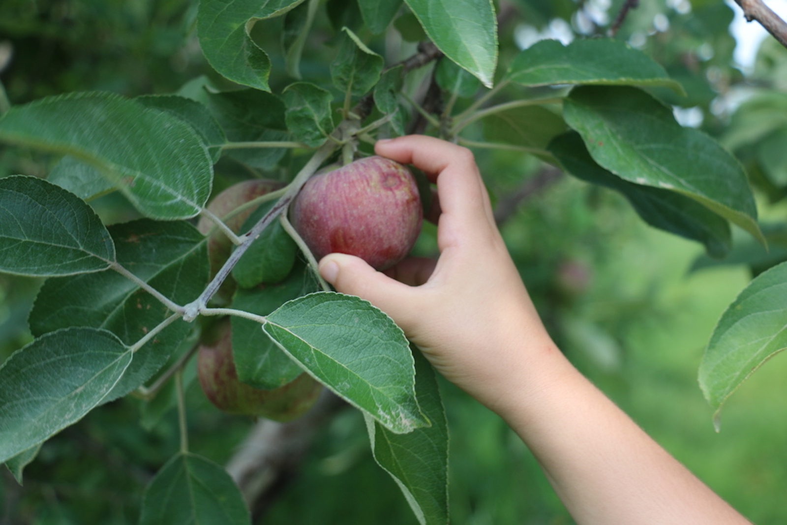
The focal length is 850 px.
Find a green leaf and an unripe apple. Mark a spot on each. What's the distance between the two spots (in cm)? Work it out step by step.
Green leaf: pixel (660, 150), depth ~ 39.3 cm
Unripe apple: pixel (360, 212), depth ~ 35.9 cm
Gap in the image plane ~ 14.1 cm
Depth gap = 39.3 - 35.9 = 3.4 cm
Total distance = sqrt(gap in the image plane**2 + depth gap**2) = sqrt(14.1**2 + 3.4**2) = 14.5 cm
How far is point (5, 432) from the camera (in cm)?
29.4
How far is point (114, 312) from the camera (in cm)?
35.9
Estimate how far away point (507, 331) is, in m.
0.38
